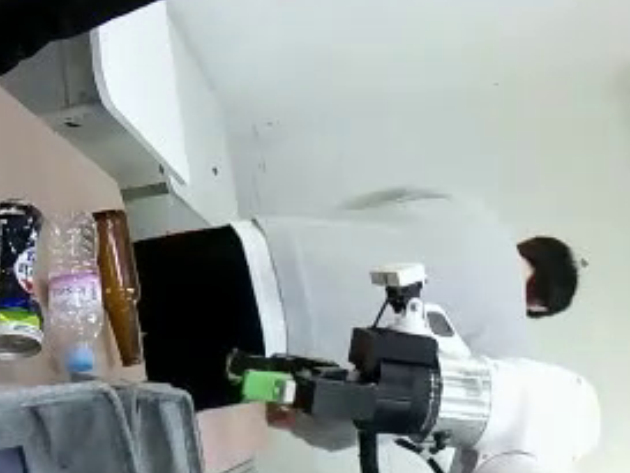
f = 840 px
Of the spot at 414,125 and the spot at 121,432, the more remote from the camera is the spot at 414,125.
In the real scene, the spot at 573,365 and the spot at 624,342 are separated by 0.25 meters, point to point.
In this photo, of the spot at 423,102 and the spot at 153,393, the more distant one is the spot at 423,102.
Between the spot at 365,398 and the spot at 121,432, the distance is 0.21 meters.
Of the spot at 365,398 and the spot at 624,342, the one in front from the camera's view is the spot at 365,398.
